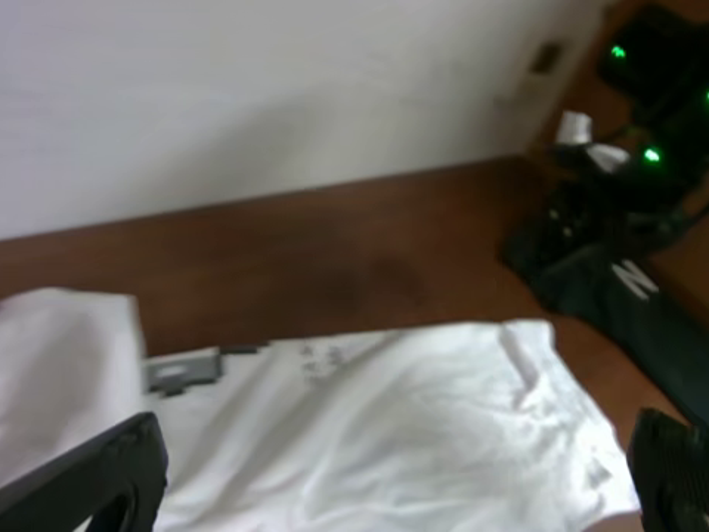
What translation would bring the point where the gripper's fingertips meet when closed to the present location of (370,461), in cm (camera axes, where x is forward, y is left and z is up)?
(32.1, -0.6, -13.6)

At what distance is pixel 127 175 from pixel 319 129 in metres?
0.228

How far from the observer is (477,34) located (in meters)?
0.661

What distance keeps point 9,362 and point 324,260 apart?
1.021ft

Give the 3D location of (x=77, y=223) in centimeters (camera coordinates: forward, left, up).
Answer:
(50.7, 27.6, 4.2)

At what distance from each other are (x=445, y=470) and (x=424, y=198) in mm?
446

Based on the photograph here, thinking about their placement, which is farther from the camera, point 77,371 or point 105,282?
point 105,282

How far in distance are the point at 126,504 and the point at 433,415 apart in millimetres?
413

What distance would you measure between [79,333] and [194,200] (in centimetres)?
24.0

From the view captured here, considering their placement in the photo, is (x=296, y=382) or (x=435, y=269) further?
(x=435, y=269)

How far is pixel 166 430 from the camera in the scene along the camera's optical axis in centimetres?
38.6

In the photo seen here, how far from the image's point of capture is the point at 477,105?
788 mm

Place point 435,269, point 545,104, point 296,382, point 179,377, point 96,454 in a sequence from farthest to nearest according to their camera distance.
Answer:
point 545,104 → point 435,269 → point 296,382 → point 179,377 → point 96,454

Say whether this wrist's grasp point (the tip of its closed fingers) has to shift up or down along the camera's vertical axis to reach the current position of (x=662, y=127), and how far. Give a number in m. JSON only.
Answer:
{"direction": "up", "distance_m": 0.143}

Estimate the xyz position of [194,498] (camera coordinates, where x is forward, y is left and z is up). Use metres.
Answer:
(0.333, 0.107, -0.157)

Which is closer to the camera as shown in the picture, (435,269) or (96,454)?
(96,454)

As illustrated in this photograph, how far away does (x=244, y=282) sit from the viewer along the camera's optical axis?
0.522 meters

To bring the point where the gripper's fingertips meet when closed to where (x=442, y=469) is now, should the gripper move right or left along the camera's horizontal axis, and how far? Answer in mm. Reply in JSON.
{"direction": "right", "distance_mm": 72}

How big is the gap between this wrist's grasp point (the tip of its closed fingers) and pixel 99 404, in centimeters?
30.2

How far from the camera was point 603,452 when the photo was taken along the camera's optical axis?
0.493 m

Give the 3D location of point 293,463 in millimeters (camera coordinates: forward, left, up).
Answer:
(393, 49, -160)

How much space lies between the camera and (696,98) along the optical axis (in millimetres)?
331

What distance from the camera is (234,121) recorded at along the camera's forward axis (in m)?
0.531

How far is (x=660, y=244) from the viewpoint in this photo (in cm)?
42.8

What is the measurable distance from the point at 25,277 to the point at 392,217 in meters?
0.431

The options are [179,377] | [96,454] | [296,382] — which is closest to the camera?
[96,454]

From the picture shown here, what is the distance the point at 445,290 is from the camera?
617 millimetres
